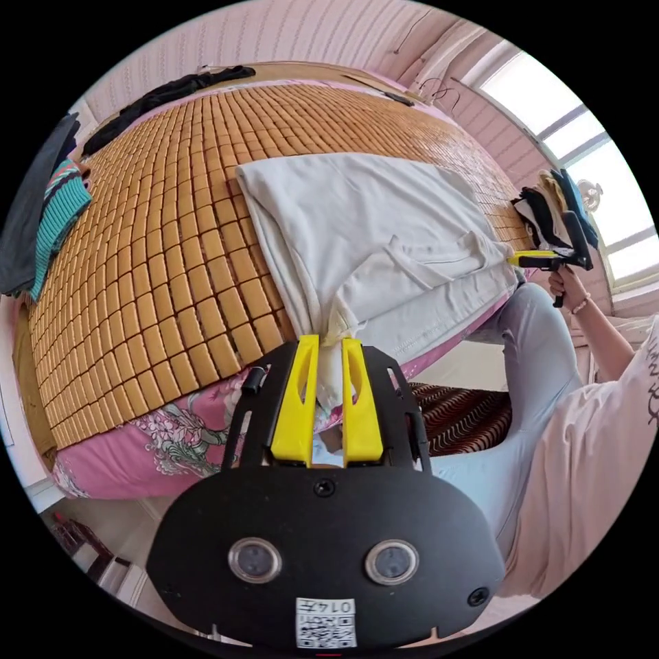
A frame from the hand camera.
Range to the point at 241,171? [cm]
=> 16.0
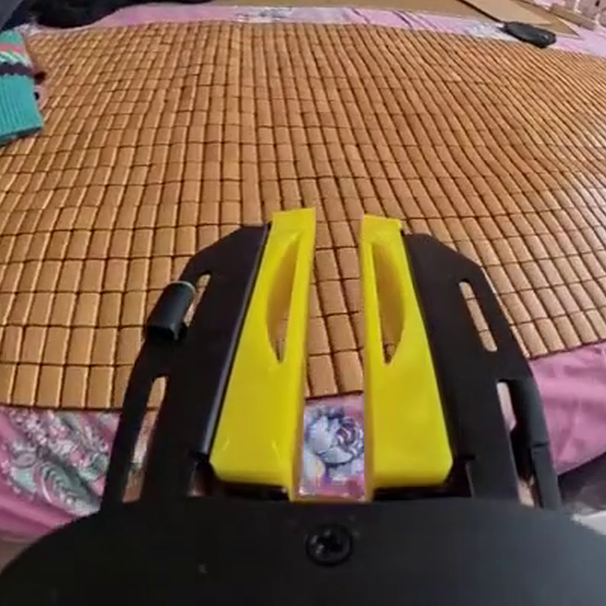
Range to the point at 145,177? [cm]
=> 48.3
